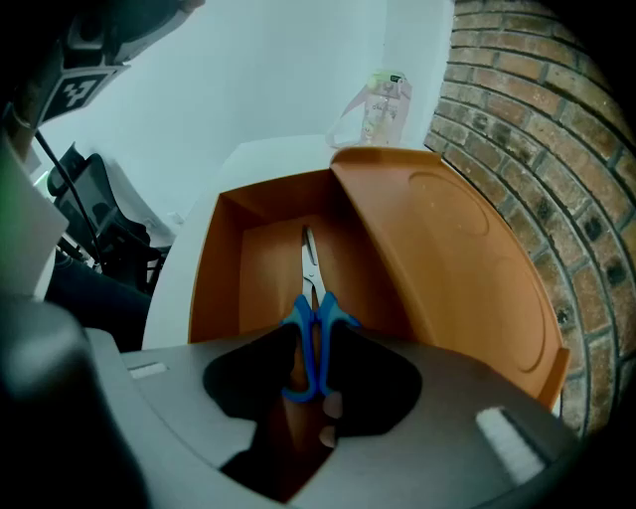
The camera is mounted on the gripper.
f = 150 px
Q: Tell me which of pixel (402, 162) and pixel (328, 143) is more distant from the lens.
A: pixel (328, 143)
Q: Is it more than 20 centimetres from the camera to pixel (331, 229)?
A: no
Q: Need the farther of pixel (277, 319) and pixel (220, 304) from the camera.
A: pixel (277, 319)
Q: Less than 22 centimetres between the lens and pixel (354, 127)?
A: no
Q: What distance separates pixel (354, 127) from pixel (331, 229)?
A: 36.8 centimetres
